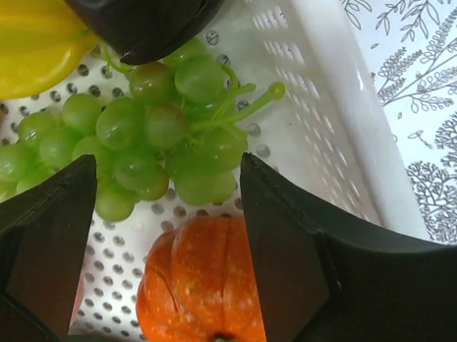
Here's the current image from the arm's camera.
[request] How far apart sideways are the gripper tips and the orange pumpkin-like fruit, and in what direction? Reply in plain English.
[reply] To line the gripper up with the orange pumpkin-like fruit, it needs to move 0.013 m right.
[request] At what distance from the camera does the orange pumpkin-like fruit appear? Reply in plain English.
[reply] The orange pumpkin-like fruit has a depth from the camera of 0.159 m.
